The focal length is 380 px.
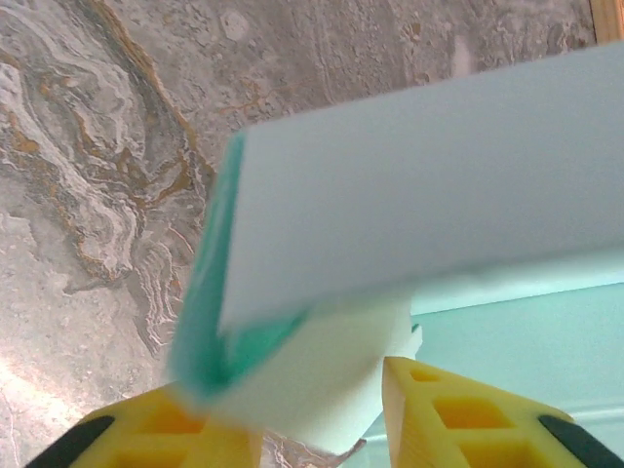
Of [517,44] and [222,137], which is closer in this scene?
[222,137]

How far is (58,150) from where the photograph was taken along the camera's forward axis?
13.0 centimetres

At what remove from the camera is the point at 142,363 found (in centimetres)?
15.3

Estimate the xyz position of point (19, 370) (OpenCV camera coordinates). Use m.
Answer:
(-0.107, 0.049, 0.135)

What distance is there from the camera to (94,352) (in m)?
0.145

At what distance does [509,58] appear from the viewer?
0.667 feet

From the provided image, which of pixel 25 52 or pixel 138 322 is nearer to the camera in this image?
pixel 25 52

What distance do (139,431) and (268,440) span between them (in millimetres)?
141

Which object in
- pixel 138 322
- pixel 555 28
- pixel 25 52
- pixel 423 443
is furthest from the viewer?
pixel 555 28

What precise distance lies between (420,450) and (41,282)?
137mm

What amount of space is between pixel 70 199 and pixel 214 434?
4.38 inches

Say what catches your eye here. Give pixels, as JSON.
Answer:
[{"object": "card", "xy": [439, 175]}]

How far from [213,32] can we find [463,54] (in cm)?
12.3

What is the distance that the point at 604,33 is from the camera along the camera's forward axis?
0.223m

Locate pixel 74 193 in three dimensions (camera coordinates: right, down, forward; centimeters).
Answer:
(-8.5, -1.4, 13.4)

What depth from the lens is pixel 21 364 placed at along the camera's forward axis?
0.445 ft

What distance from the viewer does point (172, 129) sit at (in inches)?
5.62

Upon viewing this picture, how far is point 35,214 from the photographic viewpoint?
0.426 ft
